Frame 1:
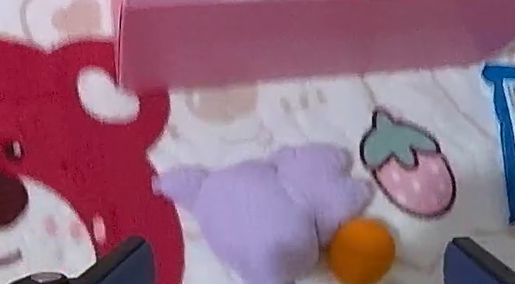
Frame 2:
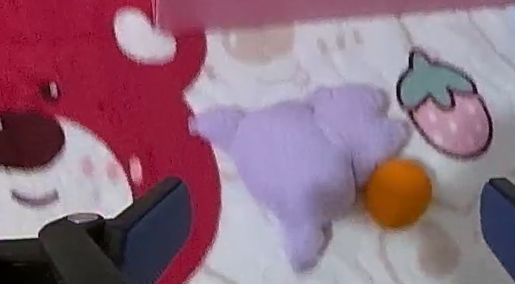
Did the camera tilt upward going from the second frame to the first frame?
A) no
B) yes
B) yes

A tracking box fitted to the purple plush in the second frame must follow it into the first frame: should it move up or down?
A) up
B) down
B) down

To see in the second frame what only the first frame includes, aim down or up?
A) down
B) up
B) up

